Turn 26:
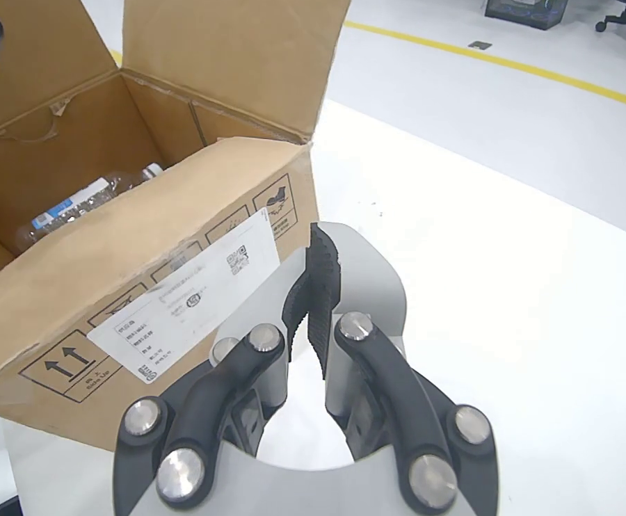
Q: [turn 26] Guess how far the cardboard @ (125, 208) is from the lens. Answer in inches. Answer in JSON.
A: {"value_in": 8.8}
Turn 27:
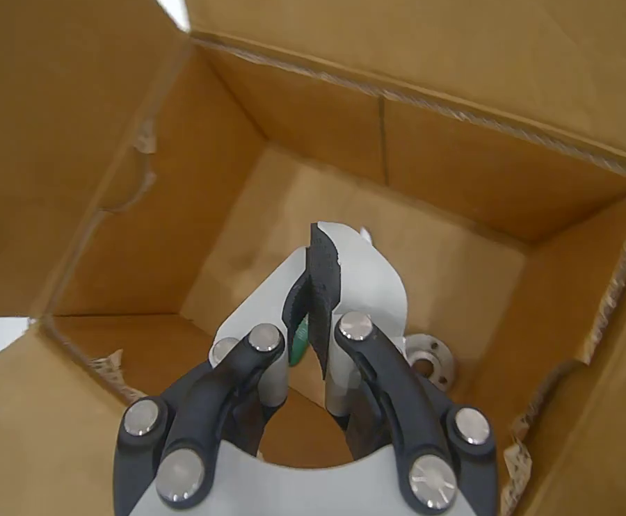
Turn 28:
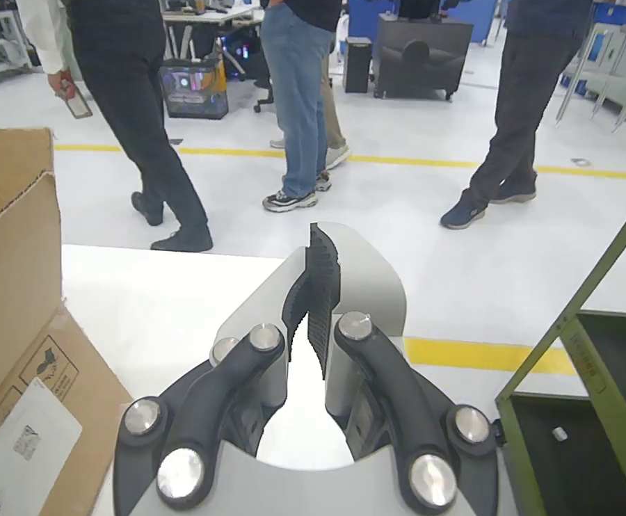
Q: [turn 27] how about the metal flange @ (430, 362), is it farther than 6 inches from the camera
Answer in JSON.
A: {"value": true}
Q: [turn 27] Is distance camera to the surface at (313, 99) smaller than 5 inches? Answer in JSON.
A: {"value": false}
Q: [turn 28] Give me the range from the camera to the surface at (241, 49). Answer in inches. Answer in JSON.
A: {"value_in": 137.5}
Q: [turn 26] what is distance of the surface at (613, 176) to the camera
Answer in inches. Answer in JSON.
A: {"value_in": 48.7}
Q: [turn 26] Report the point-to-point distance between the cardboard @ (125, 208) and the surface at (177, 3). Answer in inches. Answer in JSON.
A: {"value_in": 7.8}
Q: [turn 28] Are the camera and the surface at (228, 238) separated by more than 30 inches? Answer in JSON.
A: {"value": true}
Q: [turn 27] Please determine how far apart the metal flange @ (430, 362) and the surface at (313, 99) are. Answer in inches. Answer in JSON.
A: {"value_in": 9.1}
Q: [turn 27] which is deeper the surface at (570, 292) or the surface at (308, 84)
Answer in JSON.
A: {"value": "surface at (308, 84)"}
